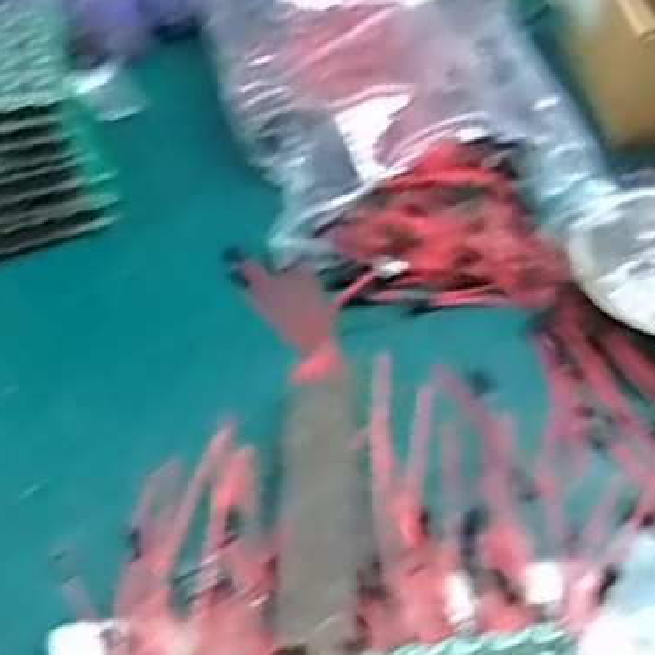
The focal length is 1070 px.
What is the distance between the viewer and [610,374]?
59.1cm

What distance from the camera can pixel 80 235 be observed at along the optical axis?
26.81 inches

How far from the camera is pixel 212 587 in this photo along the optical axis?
1.513 feet

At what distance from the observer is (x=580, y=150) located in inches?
26.14

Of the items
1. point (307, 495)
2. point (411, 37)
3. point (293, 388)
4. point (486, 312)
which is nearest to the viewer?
point (307, 495)

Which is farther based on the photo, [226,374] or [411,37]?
[411,37]

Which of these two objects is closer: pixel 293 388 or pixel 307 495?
pixel 307 495

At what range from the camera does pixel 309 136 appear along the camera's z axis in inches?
27.07

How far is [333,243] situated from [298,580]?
0.856 ft

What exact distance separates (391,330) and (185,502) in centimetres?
17.0

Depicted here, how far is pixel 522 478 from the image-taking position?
0.535m

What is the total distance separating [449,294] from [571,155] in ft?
0.365

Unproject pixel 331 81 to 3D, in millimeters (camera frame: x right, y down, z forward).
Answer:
(2, -156, 707)

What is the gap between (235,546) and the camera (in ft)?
1.559

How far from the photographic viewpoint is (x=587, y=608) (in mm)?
474

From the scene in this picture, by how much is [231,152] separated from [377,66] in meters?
0.109

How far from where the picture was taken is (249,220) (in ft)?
2.200

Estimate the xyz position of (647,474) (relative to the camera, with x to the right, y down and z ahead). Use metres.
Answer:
(0.163, 0.075, 0.543)

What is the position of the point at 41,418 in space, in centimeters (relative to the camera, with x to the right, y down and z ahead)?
(-15.3, 4.8, 56.7)

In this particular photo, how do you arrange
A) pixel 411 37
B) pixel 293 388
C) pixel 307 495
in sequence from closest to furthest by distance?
pixel 307 495, pixel 293 388, pixel 411 37

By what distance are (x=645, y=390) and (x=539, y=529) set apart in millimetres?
126

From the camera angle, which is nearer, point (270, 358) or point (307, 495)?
point (307, 495)

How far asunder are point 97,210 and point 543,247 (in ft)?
0.905
